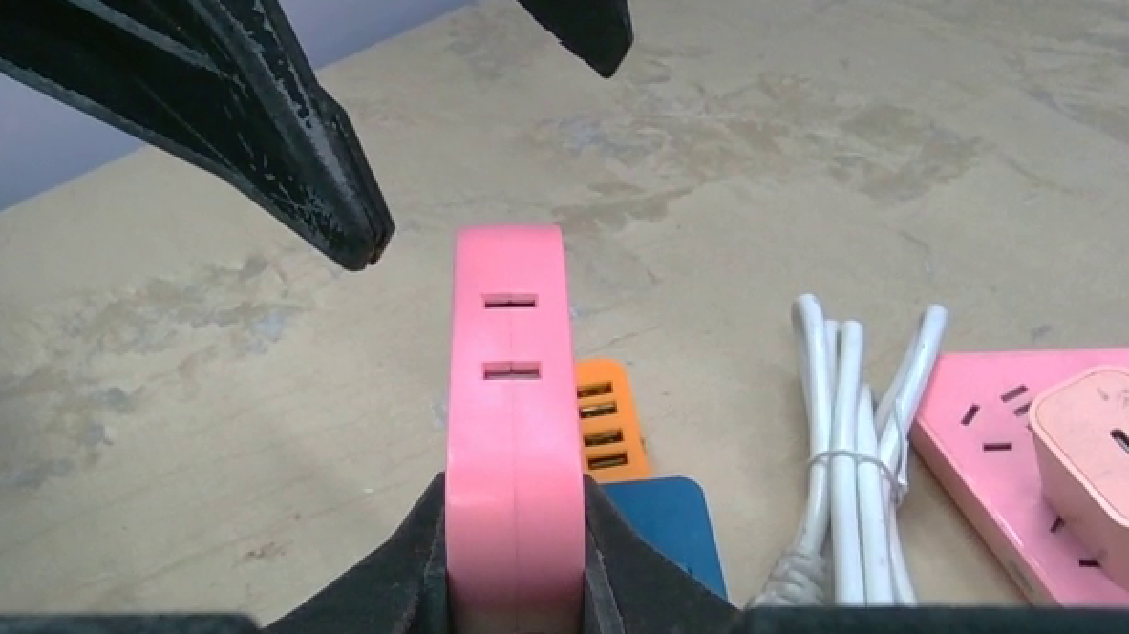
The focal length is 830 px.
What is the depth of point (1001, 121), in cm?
42.9
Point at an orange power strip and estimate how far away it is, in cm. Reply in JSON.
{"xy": [612, 434], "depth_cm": 27.5}
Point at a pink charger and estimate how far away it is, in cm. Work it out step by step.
Pixel: (516, 514)
Edges: (447, 461), (581, 461)
Size in the image = 581 − 447 = 134 px
Physical size ≈ 1.6 cm
Depth = focal length × physical size ÷ size in the image = 830 × 1.6 ÷ 134 = 9.9 cm
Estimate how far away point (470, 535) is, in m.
0.10
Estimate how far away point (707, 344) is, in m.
0.34
